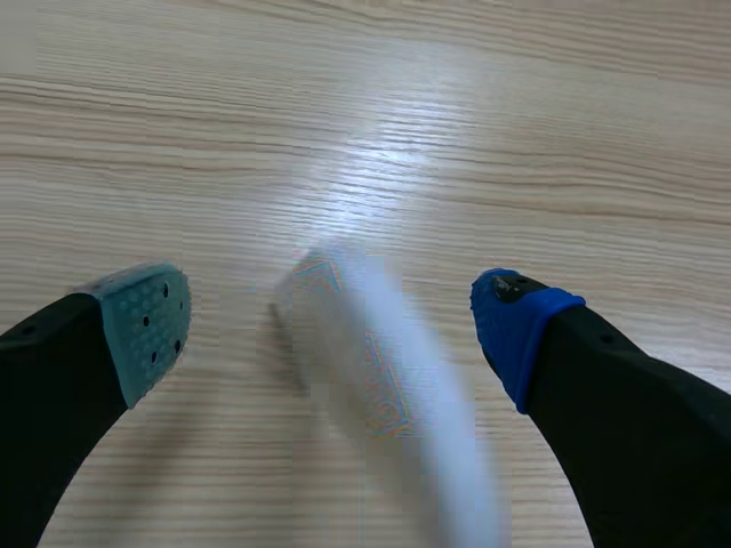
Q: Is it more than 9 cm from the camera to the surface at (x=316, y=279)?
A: yep
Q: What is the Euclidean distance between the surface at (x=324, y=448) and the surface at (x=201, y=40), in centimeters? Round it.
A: 21
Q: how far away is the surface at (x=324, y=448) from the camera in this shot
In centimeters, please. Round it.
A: 19
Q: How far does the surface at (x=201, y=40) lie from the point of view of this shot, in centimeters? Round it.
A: 22
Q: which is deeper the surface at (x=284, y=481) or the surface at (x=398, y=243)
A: surface at (x=398, y=243)
